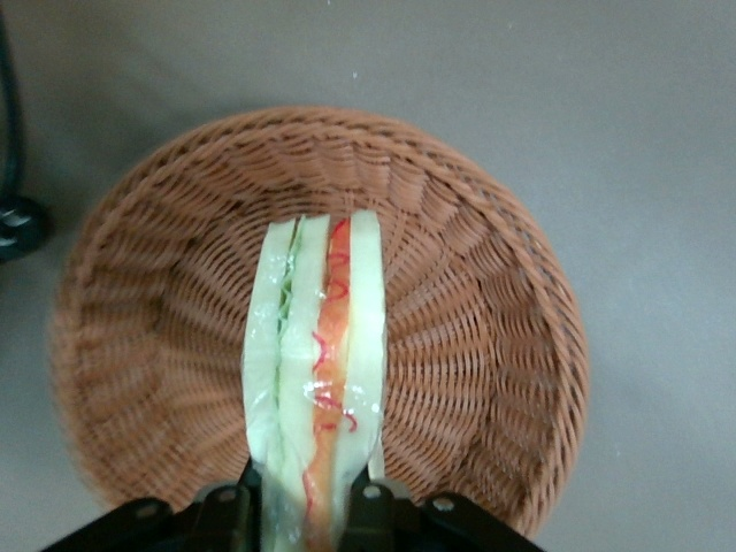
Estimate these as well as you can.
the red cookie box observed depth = No red cookie box in this image.
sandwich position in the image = (316, 358)
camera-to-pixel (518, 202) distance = 214 millimetres.
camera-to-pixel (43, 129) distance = 281 millimetres.
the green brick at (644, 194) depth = Not found.
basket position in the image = (483, 298)
